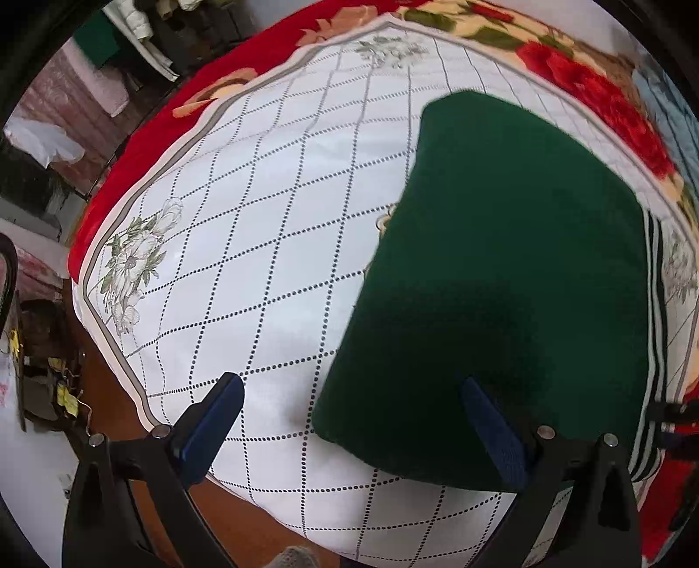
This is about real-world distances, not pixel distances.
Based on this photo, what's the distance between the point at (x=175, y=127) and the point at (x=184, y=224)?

207 mm

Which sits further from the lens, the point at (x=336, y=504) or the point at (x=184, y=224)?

The point at (x=184, y=224)

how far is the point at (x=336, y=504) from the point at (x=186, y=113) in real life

510 mm

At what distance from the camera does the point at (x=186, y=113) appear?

271 mm

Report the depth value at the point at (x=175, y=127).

275 mm

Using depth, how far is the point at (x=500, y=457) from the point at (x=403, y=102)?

337 mm

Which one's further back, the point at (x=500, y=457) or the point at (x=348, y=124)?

The point at (x=348, y=124)

